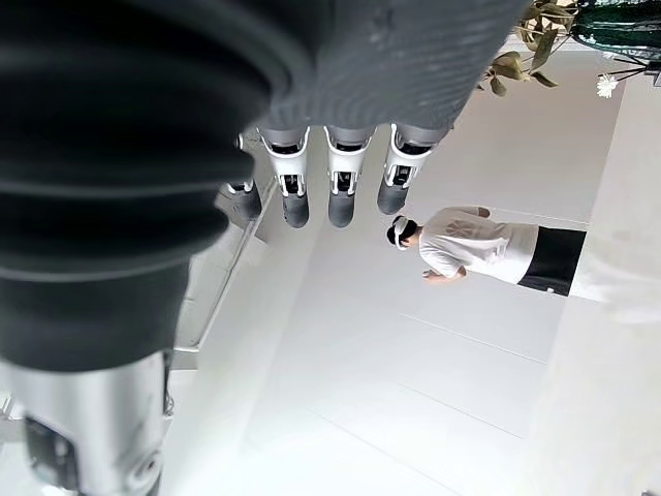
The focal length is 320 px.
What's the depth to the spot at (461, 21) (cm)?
Estimated at 6.9 centimetres.
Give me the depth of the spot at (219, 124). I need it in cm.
About 6.2 centimetres from the camera.
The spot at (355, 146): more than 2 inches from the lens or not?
Yes
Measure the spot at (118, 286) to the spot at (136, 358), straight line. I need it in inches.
Roughly 0.7 inches.
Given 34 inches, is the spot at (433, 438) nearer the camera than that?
No
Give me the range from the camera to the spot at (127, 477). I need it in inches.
Depth: 3.2 inches.
